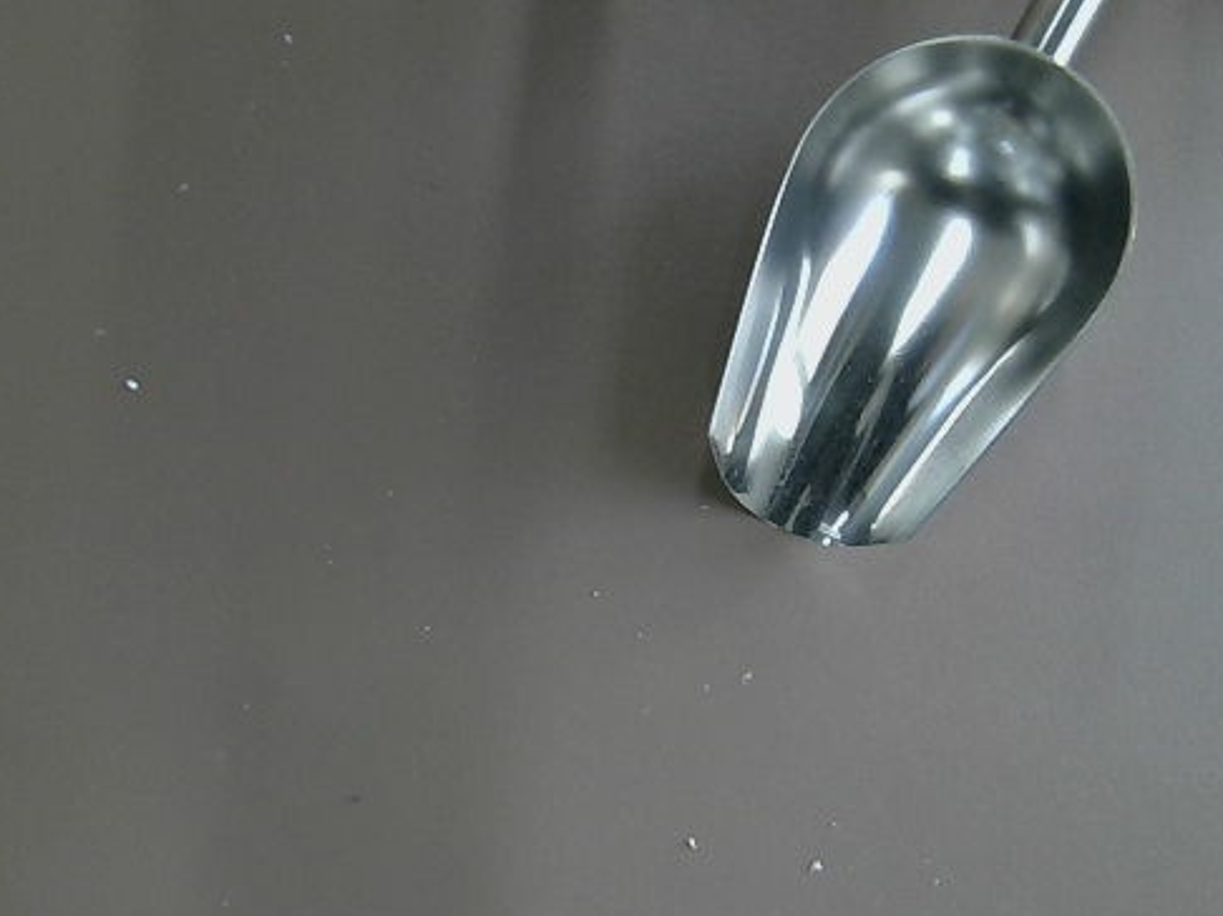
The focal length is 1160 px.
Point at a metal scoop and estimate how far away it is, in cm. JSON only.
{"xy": [952, 222], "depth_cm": 34.3}
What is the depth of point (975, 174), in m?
0.340
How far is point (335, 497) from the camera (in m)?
0.365
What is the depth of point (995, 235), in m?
0.341
